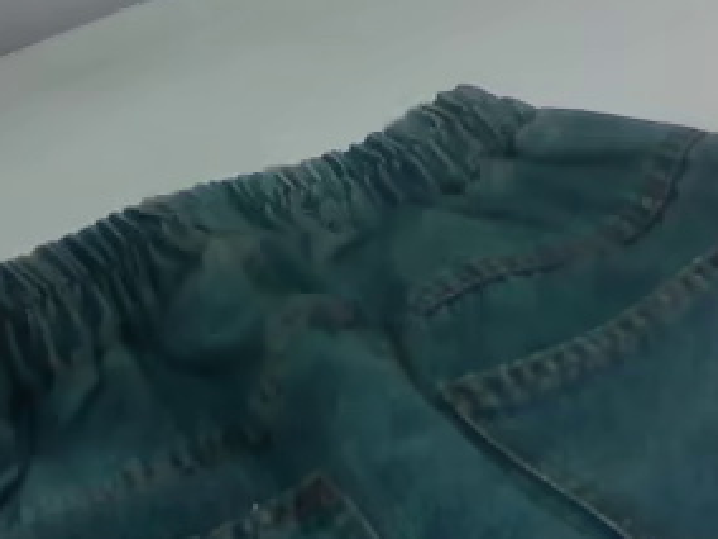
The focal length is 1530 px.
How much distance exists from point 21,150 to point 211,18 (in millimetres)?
145

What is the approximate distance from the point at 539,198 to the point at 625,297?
0.220 ft

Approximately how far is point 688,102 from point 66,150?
0.925 ft

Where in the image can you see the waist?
[246, 231]

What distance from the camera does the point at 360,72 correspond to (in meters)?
0.703

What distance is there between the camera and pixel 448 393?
43.2 centimetres

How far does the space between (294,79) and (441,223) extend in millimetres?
221

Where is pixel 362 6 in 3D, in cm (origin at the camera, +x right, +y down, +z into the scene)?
(0.2, -13.2, 77.5)

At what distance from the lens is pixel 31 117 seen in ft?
2.476

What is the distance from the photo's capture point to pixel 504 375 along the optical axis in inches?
17.18

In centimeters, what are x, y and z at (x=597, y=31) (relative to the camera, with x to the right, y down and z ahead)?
(10.3, -10.3, 67.9)

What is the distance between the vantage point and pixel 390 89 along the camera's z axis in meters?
0.678

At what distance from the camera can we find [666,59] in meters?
0.638

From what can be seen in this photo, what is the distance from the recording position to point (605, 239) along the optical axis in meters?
0.485

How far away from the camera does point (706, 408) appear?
41.2cm
